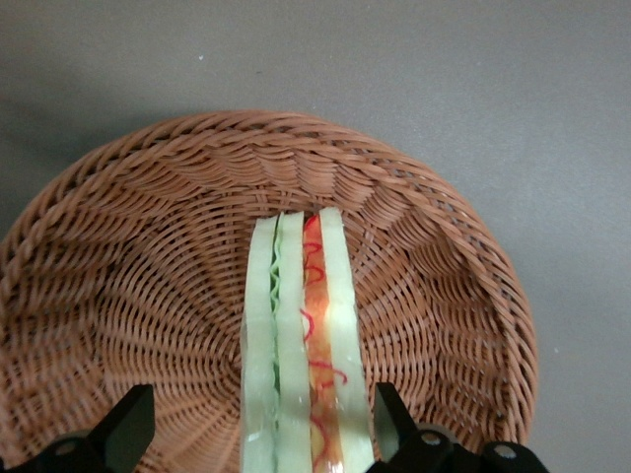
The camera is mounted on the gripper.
> Where along the depth axis is the surface at (131, 175), counting from the camera? A rough figure will do.
18 centimeters.
> Looking at this photo, what's the depth of the surface at (217, 129)? A rough figure will do.
17 centimeters.
> Estimate how far from the lens the surface at (433, 98) is. A rough figure will do.
22 centimeters.
> What is the distance between the surface at (28, 356) and the surface at (340, 127), measured point to point? A rough figure will do.
21 centimeters.
